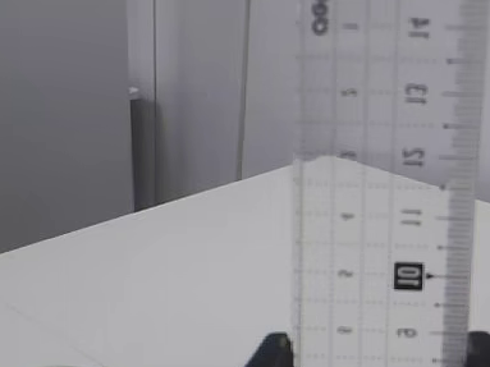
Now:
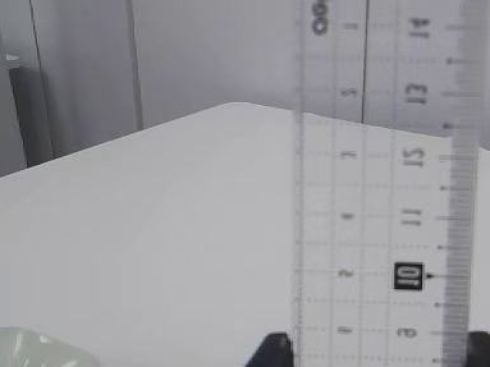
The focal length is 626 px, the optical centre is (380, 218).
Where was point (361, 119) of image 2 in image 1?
moved
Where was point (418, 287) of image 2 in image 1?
moved
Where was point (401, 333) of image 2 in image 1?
moved
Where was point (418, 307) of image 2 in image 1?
moved
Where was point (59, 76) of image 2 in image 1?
[171, 110]
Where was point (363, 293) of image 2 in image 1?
moved
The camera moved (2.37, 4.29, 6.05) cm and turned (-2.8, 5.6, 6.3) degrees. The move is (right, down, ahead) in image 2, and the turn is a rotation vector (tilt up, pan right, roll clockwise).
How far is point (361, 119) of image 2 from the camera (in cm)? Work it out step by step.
Match in image 1: it moved, so can't triangulate
Estimated depth: about 9.2 cm
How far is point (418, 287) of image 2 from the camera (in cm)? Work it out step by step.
Match in image 1: it moved, so can't triangulate
Estimated depth: about 9.8 cm
